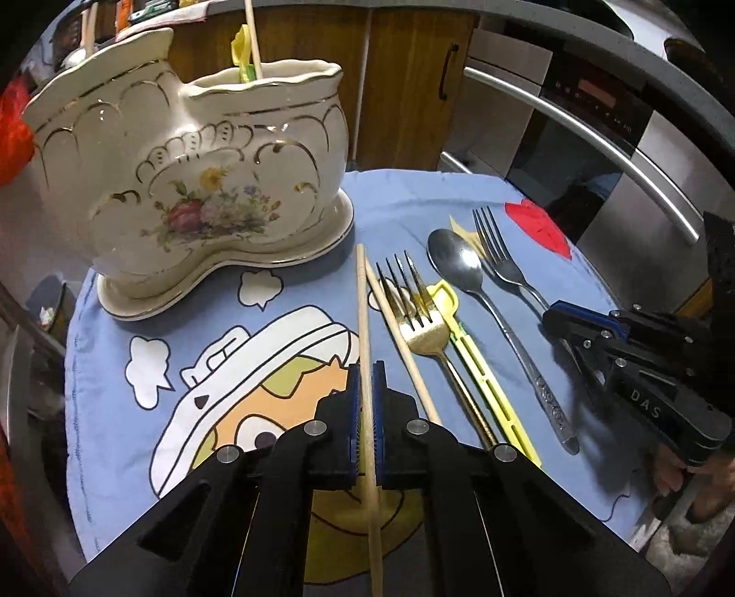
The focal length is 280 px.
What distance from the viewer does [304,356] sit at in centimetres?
14.5

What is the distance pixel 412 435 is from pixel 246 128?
0.417 feet

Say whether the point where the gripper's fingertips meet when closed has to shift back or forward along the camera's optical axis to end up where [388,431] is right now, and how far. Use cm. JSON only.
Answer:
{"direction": "back", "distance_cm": 5.1}

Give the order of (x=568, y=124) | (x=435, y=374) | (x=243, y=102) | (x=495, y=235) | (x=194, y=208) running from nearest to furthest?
(x=243, y=102) → (x=194, y=208) → (x=435, y=374) → (x=495, y=235) → (x=568, y=124)

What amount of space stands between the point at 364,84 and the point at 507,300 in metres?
0.980

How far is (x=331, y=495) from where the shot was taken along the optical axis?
106 millimetres

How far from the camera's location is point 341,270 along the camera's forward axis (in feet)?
0.590

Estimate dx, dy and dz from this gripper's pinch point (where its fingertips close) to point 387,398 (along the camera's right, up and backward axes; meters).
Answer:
(0.007, 0.001, 0.034)

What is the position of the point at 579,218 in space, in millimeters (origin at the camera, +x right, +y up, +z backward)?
(354, 142, -360)

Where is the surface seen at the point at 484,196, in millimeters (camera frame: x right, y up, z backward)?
(118, 108, -256)

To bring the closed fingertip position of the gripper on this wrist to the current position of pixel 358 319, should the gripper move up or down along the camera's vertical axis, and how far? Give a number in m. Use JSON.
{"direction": "up", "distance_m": 0.025}

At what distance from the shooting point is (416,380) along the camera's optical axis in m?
0.142

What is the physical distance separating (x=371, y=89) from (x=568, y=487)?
1.059 metres

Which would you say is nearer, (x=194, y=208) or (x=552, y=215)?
(x=194, y=208)

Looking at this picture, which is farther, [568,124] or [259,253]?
[568,124]

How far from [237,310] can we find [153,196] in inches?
3.36

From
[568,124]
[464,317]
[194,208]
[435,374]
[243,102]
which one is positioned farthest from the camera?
[568,124]

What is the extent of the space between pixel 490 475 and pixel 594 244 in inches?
18.44

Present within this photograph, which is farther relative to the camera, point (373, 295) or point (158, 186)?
point (373, 295)

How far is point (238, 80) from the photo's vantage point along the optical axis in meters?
0.111

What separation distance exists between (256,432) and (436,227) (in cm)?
18.7

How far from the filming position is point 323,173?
125 millimetres

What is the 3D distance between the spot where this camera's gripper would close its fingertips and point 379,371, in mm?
18

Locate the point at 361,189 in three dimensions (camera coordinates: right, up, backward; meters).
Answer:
(-0.006, 0.098, -0.230)

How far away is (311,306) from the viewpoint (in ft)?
0.536

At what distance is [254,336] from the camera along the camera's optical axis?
0.486ft

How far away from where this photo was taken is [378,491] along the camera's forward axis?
103 millimetres
